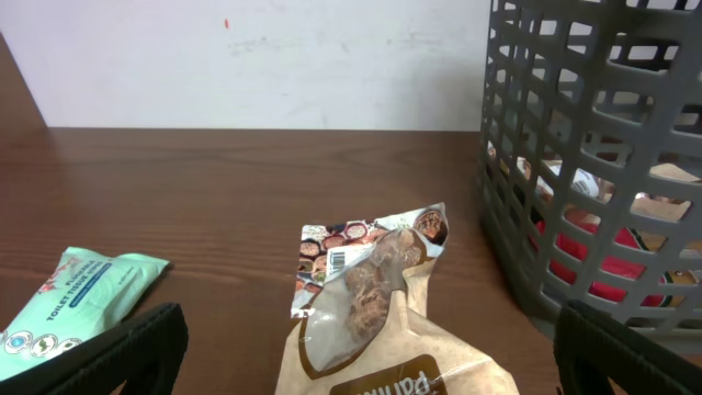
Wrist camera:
the brown snack pouch seen at 373,295 L-R distance from jaws: 1.5 cm right
the mint-green packet seen at 77,291 observed depth: 26.3 cm
end effector to the brown snack pouch seen at 373,295 axial: 12.9 cm
L/R offset to the mint-green packet seen at 77,291: 20.6 cm left
